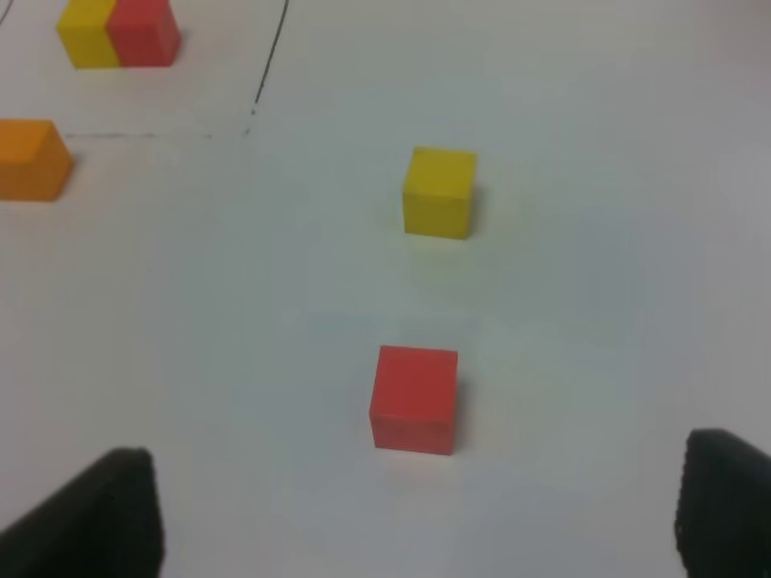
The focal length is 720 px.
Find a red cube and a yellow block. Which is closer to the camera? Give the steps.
Red cube: pixel (413, 396), depth ≈ 35.7 cm
Yellow block: pixel (437, 195), depth ≈ 43.9 cm
Compare the depths: 35.7 < 43.9
Answer: red cube
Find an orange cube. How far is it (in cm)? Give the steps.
Position in the image: (36, 161)
Endpoints: (36, 121), (36, 200)
Size in pixels = 200 - 121 = 79 px
Real size ≈ 5.3 cm
Distance = focal length · real size / size in pixels = 720 · 5.3 / 79 = 48.3 cm
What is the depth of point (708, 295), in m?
0.427
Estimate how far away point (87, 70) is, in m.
0.603
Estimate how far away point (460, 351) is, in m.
0.414
